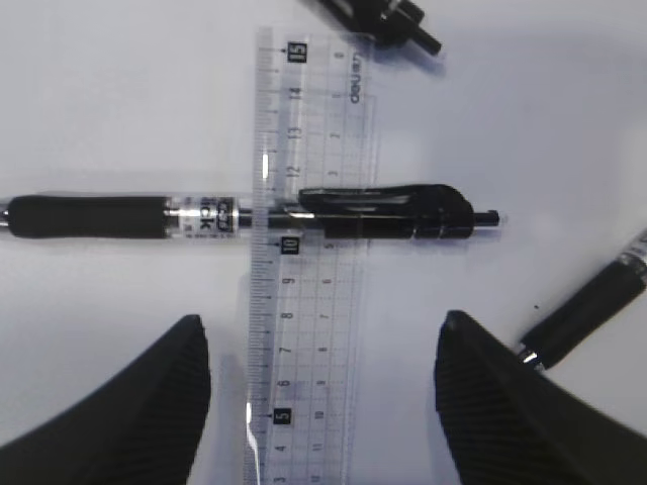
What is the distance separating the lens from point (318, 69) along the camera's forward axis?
0.138 m

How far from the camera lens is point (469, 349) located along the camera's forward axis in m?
0.097

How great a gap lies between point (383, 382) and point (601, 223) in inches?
3.17

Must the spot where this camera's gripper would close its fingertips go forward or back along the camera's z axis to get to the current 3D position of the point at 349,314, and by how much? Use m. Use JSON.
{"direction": "forward", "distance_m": 0.021}

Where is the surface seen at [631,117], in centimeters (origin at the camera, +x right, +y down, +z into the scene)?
(9.1, -3.2, 14.9)

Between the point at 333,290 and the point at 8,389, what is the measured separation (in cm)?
9.1

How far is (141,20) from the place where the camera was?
0.132 m

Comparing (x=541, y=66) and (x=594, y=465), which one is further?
(x=541, y=66)

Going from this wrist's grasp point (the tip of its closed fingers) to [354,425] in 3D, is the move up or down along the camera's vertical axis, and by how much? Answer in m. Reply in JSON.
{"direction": "down", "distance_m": 0.033}

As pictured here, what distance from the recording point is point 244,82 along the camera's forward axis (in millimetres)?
136

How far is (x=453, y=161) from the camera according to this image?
0.471ft

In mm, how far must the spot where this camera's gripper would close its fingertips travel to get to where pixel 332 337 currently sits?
22

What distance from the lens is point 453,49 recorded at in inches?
5.58

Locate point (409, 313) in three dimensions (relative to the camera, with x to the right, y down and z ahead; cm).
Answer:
(2.5, 2.6, 14.5)

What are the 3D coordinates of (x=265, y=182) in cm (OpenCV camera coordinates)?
(-1.7, -1.1, 13.6)

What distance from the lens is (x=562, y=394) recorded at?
81mm

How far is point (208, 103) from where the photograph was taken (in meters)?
0.135

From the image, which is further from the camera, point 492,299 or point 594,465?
point 492,299

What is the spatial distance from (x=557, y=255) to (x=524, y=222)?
0.014m

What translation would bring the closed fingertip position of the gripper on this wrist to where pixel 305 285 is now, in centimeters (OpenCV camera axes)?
(-0.4, -0.8, 1.9)

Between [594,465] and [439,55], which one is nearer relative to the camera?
[594,465]

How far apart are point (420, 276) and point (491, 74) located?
0.203ft

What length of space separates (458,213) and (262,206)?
0.054m

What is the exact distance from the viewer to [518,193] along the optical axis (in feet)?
0.480
